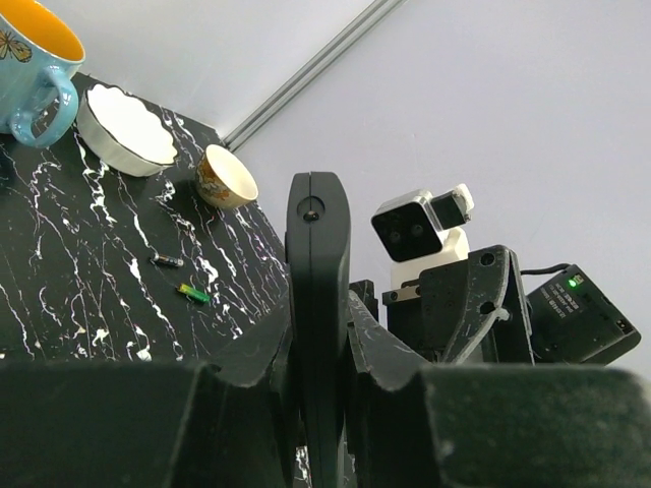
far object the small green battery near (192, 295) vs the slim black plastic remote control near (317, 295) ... The small green battery.
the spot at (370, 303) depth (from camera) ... 10 inches.
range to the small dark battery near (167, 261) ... 20 inches.
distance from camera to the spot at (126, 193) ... 20 inches.
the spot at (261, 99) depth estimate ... 35 inches.
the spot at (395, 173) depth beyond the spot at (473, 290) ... 24 inches.
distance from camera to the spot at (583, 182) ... 27 inches.
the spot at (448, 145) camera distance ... 30 inches.
